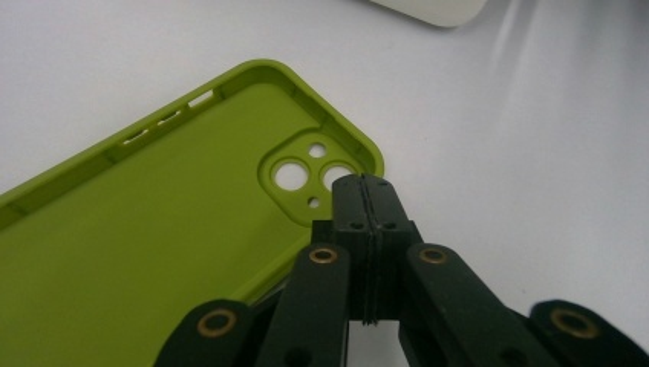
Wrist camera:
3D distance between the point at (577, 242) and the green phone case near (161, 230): 14.8 cm
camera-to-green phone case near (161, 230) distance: 11.2 cm
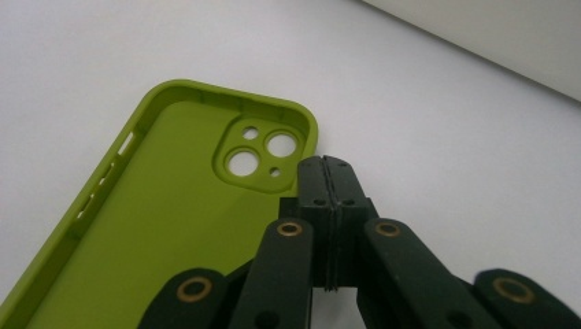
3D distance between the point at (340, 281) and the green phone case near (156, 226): 7.2 cm
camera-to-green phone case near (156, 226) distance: 10.9 cm
